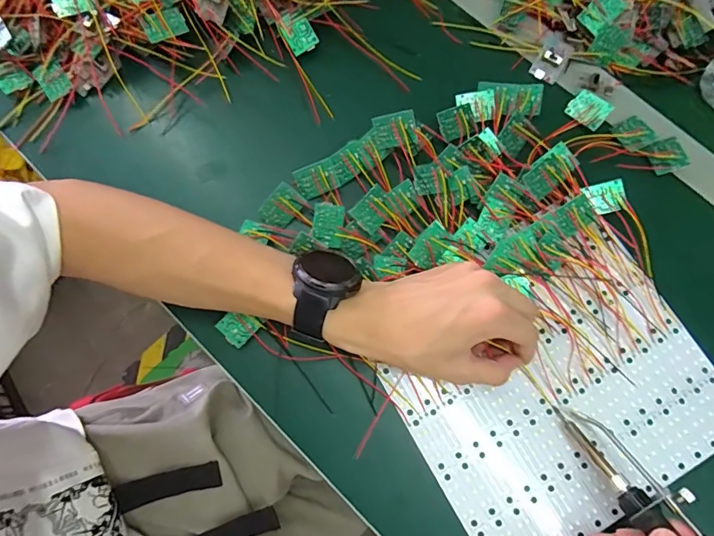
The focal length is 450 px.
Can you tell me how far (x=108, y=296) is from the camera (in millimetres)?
1094

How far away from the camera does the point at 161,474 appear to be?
0.427 meters

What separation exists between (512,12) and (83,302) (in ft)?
3.623

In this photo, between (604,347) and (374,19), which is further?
(374,19)

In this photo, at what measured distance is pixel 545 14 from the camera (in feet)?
1.405

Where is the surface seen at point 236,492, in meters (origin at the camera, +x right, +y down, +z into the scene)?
(-0.116, 0.216, 0.433)

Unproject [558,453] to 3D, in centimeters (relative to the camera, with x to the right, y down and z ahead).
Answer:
(15.6, 14.3, 34.8)

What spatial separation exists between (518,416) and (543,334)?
0.069m

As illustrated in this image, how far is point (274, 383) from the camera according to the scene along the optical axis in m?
0.364

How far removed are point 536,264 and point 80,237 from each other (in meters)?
0.345

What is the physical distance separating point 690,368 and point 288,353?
0.324m

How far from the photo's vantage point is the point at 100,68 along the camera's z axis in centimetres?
41.3

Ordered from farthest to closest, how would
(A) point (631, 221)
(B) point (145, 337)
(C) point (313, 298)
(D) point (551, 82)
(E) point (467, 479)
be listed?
1. (B) point (145, 337)
2. (D) point (551, 82)
3. (A) point (631, 221)
4. (E) point (467, 479)
5. (C) point (313, 298)

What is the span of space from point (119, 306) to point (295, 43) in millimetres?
913

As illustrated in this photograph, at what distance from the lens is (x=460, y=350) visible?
0.306 metres

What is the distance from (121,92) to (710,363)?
0.573 metres

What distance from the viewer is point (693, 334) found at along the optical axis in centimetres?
37.1

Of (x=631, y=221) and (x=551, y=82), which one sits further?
(x=551, y=82)

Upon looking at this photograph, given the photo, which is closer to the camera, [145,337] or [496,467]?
[496,467]

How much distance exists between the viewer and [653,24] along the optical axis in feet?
1.356

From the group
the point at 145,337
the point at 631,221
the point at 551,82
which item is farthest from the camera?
the point at 145,337

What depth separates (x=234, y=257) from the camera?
12.63 inches

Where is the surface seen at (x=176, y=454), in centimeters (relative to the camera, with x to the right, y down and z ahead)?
(-17.1, 17.6, 42.5)
